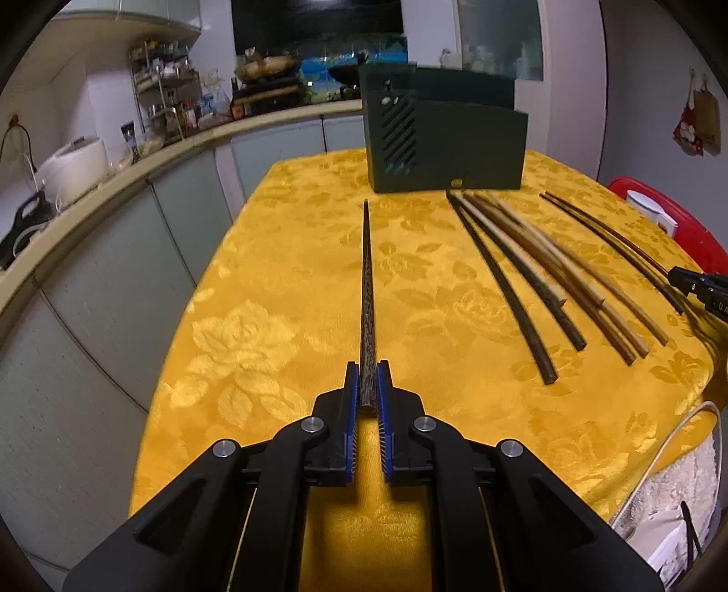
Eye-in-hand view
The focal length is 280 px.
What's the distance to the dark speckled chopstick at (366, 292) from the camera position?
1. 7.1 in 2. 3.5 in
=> 1
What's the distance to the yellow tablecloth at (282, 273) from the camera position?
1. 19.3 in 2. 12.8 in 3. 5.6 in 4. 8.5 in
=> 4
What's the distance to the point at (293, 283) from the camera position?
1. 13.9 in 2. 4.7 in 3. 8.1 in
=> 3
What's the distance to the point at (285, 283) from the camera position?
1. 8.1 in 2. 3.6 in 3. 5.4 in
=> 1
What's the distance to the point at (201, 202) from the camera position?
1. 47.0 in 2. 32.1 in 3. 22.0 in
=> 2
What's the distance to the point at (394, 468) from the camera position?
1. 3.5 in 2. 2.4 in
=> 2
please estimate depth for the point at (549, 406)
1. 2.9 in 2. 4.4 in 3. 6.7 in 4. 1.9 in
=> 2
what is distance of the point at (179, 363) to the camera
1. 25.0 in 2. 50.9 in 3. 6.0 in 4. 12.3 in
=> 3
